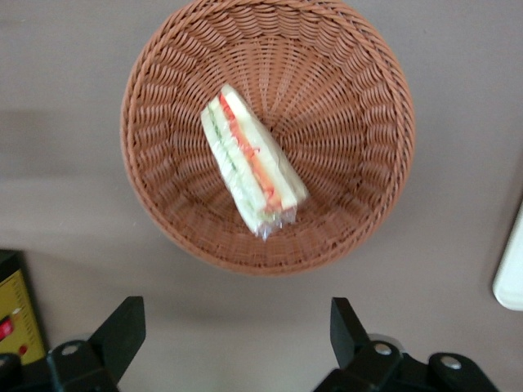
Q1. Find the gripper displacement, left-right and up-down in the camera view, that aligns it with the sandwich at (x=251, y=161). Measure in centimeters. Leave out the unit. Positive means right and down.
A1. [0.2, -6.6]

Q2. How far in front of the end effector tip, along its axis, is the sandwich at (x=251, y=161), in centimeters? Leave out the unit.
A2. 13.2

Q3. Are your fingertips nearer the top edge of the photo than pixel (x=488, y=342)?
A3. yes

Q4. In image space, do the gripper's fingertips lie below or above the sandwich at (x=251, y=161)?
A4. below

